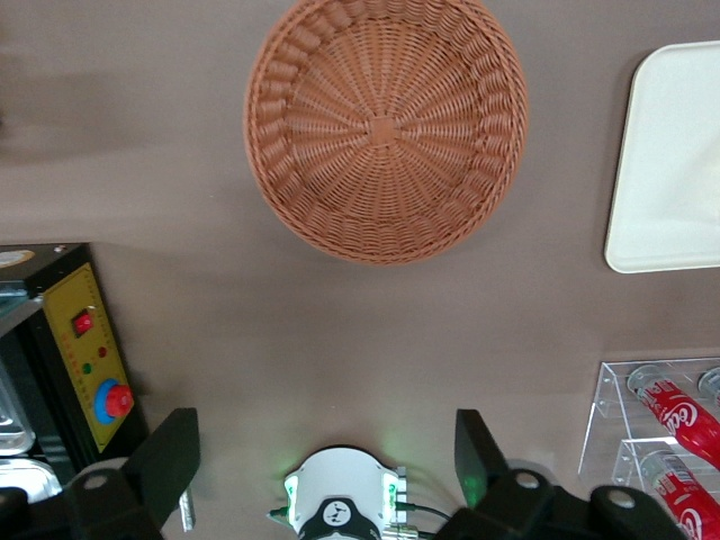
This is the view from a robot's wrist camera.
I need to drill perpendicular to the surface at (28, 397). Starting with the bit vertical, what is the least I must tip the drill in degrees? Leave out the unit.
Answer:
3
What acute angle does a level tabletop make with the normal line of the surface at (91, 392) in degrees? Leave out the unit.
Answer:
2
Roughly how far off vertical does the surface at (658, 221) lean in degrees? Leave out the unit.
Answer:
89
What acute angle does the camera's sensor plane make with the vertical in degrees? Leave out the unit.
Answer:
67
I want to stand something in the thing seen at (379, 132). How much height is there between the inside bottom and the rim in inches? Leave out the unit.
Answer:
1.8
